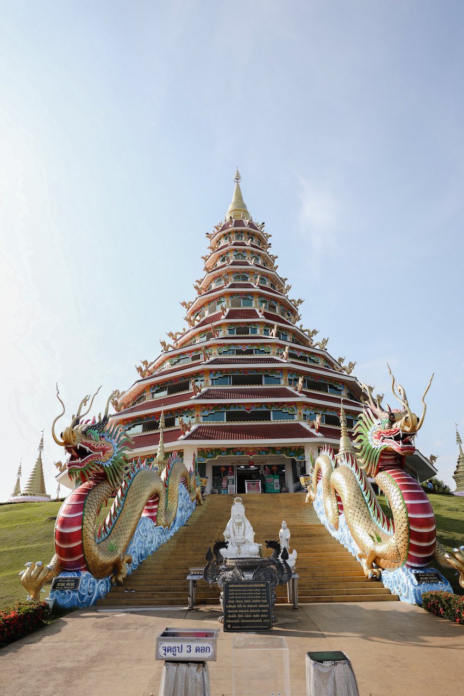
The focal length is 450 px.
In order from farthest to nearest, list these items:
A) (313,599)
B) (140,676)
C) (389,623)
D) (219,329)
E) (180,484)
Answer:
(219,329) → (180,484) → (313,599) → (389,623) → (140,676)

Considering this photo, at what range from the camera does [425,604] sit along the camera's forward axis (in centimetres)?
825

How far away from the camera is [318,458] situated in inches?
592

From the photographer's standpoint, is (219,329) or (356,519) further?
(219,329)

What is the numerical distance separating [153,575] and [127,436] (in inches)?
128

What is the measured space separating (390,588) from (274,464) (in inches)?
548

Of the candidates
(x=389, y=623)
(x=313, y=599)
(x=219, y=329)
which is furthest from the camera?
(x=219, y=329)

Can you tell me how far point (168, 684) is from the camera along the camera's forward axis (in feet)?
11.2

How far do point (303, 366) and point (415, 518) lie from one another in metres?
15.9

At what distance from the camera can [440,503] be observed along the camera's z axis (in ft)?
63.9

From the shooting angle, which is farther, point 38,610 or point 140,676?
point 38,610

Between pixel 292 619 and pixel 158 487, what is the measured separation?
5.29 metres

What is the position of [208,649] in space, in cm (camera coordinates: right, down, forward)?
(-18, 231, 343)

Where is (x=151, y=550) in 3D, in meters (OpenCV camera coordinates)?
(-2.13, 5.35, 11.87)

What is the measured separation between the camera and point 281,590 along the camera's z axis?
952cm

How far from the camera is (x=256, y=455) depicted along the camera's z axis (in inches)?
839

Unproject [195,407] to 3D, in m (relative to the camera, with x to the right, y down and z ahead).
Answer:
(-1.85, 3.04, 22.88)

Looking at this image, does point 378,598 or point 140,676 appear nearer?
point 140,676

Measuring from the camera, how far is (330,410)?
23.9 m

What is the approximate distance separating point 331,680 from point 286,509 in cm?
1265

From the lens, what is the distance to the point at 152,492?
11500mm

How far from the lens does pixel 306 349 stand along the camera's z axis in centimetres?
2678

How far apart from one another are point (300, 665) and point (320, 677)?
7.75ft
